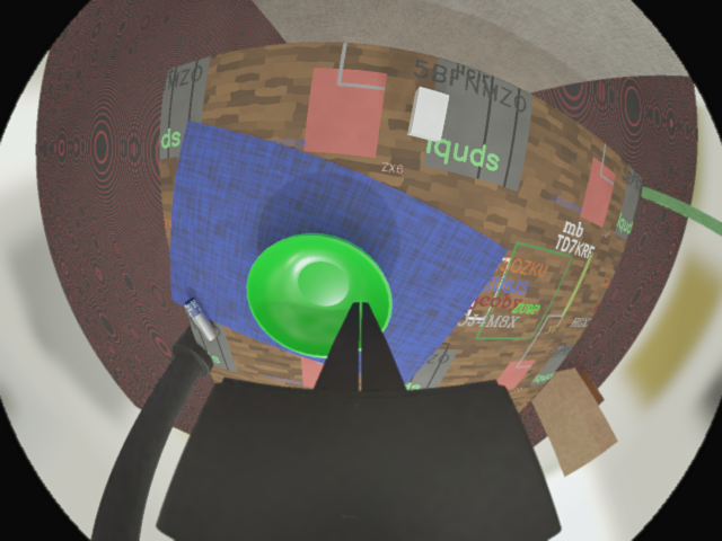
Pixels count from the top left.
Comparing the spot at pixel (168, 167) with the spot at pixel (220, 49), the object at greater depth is the spot at pixel (220, 49).
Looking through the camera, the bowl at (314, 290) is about 0.280 m away.
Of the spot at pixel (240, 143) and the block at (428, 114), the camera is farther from the spot at pixel (240, 143).
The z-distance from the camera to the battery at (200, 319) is 0.294 m.
